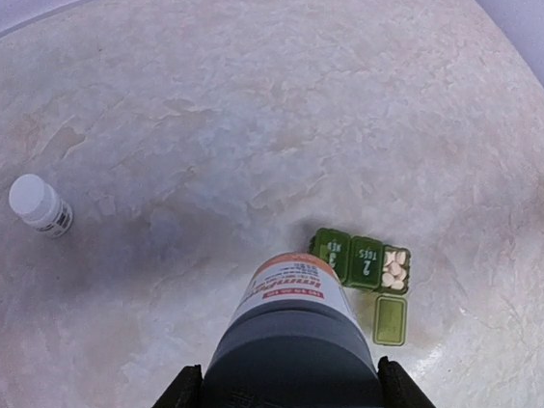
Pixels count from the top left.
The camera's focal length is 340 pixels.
1. Is point <40, 368> nearer than 42 centimetres to the camera or not? (yes/no)
yes
2. How far does the camera sit from point <421, 166>?
34.0 centimetres
3. How far from the camera would you say point <505, 398> is?
27.0 centimetres
4. From the camera's viewpoint, is point <374, 3> closer in than point <184, 11>? (yes/no)
no
5. how far point <538, 387> from point <421, 166>
31.6 centimetres
6. Tell me the distance from the camera to point <391, 67>.
38.5 centimetres
7. Depth reading at point <538, 387>?
28.2 centimetres
